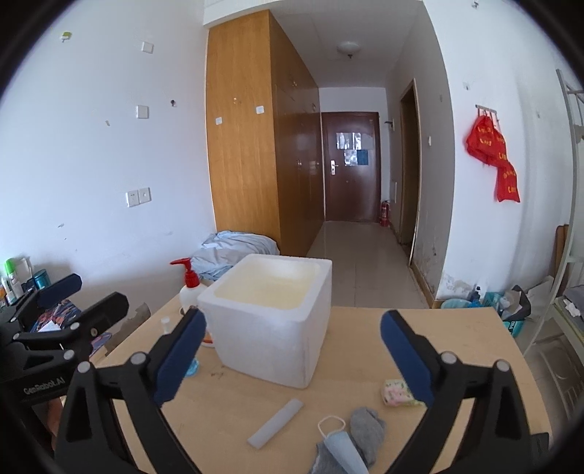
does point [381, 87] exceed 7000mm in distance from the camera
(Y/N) N
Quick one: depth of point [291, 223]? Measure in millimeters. about 2014mm
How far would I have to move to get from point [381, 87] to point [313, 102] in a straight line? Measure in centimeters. about 142.0cm
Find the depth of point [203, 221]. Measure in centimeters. about 167.1cm
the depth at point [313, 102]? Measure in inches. about 110.3in
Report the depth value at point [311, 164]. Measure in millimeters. about 2785mm
